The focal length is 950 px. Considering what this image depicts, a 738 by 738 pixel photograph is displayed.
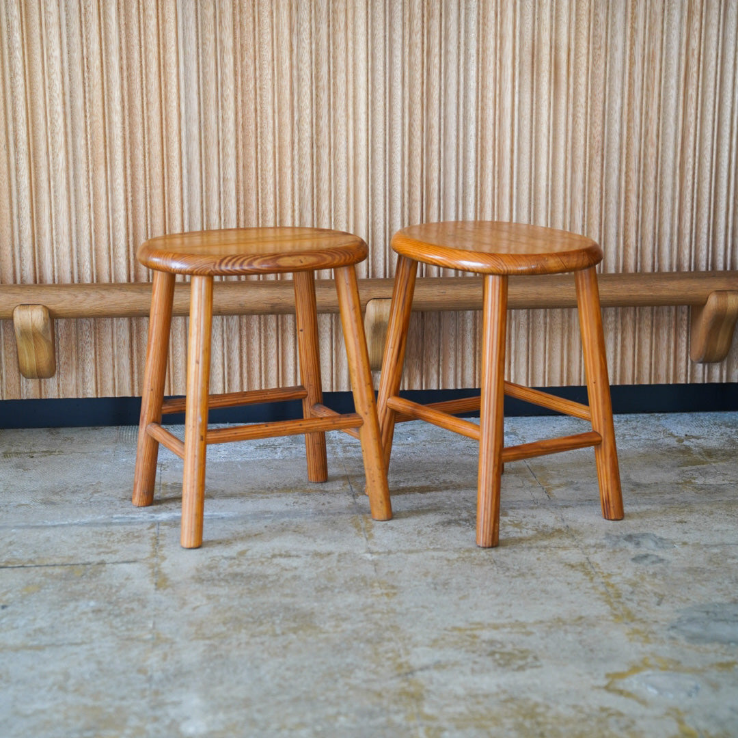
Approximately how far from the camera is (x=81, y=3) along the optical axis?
2.62m

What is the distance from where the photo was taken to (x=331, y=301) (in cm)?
271

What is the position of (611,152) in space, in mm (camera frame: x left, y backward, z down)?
(-728, -2852, -650)

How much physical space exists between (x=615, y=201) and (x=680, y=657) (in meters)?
1.62

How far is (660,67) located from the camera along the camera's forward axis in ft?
9.21

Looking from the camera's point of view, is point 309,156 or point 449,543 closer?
point 449,543

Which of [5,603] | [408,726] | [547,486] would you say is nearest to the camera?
[408,726]

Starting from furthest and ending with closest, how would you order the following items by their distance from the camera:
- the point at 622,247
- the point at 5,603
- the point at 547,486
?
1. the point at 622,247
2. the point at 547,486
3. the point at 5,603

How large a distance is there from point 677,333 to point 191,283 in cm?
170

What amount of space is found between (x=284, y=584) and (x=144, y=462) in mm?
563

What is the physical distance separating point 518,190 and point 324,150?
0.59 m

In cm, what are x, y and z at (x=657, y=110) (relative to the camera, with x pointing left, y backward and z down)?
(-86, -284, -77)

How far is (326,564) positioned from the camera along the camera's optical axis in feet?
6.49

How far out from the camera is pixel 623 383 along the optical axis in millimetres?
3020

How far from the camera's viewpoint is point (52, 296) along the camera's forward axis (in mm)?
2666

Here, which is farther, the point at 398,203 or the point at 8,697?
the point at 398,203

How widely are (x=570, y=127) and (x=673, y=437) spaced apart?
3.19 ft

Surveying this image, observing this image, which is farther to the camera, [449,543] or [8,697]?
[449,543]

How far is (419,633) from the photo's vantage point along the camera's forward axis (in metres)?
1.70

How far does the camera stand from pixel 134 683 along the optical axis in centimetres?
155

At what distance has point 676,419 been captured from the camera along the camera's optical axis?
302 centimetres

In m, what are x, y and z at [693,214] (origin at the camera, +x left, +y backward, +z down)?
(-0.99, -2.91, -0.47)

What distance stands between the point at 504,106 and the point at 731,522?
1345 millimetres
